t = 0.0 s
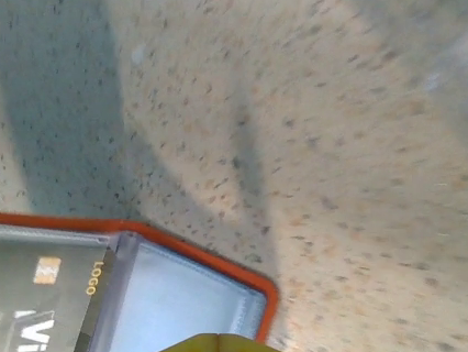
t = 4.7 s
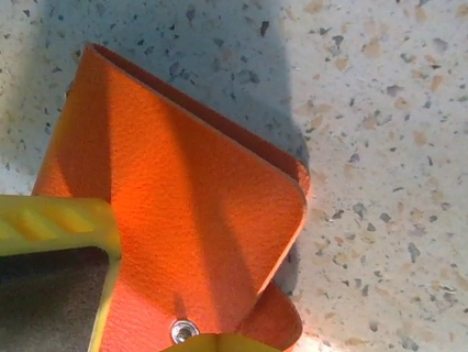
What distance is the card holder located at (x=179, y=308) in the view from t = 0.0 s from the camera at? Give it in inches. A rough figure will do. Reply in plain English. 7 in, roughly.
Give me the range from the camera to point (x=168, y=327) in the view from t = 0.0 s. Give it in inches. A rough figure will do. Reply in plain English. 7 in from the camera.
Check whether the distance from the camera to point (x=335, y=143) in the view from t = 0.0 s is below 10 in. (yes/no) yes
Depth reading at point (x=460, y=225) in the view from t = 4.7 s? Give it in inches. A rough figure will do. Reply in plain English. I'd say 4 in.
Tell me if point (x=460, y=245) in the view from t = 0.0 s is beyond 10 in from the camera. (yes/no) no
